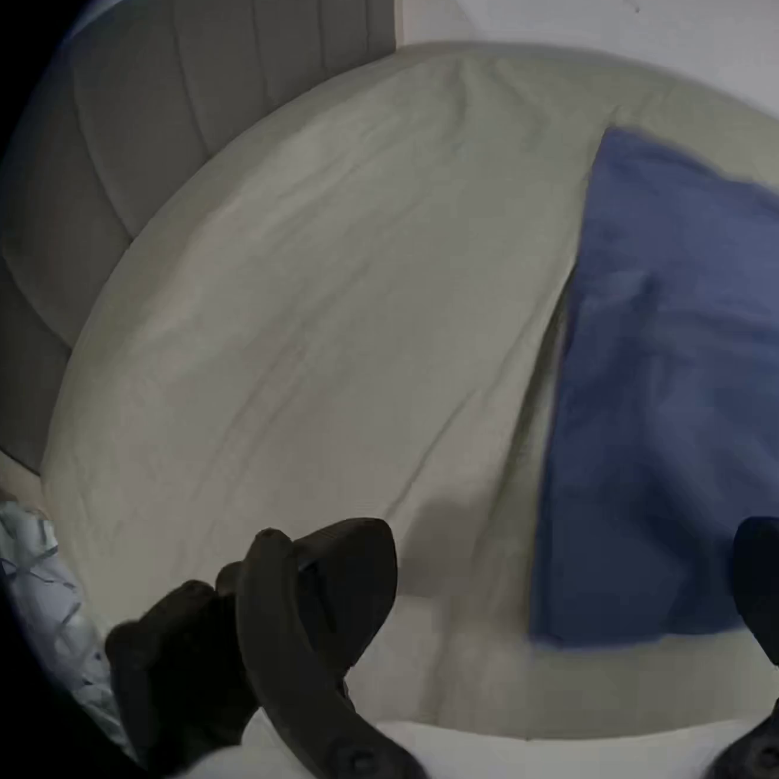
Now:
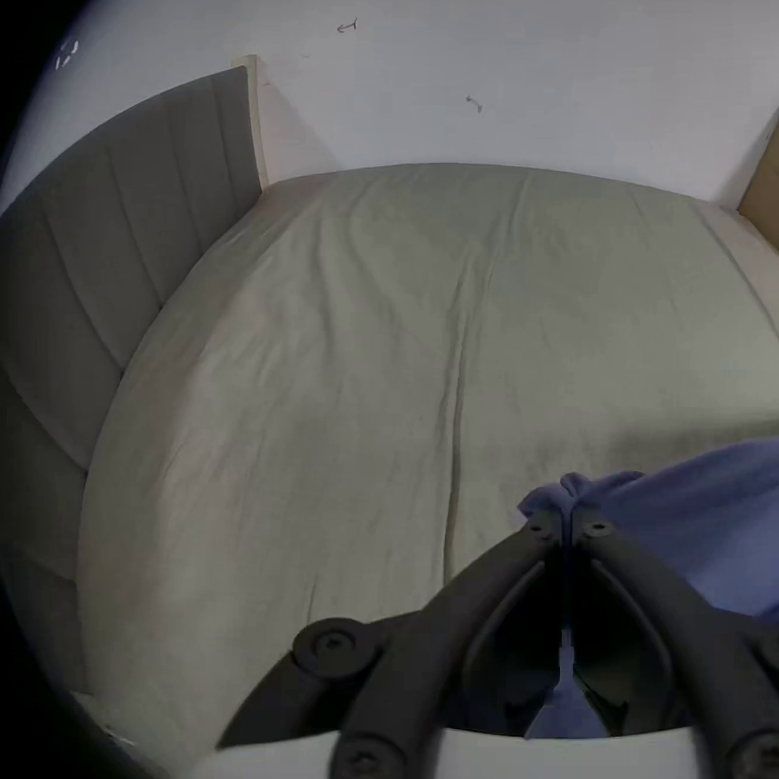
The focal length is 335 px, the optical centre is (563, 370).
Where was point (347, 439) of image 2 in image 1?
[456, 183]
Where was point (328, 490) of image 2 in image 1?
[409, 223]
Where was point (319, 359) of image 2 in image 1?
[444, 129]
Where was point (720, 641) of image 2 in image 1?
on the gripper
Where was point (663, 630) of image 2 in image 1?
on the gripper
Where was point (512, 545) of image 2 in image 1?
on the gripper
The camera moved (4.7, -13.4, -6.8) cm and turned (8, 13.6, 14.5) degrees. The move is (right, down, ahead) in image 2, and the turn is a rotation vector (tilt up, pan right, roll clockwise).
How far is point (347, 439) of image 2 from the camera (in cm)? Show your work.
Match in image 1: (456, 183)
Lens distortion: too large to triangulate
Depth ≈ 25.6 cm
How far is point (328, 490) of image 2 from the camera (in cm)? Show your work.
Match in image 1: (409, 223)
Lens distortion: too large to triangulate
Depth ≈ 22.4 cm
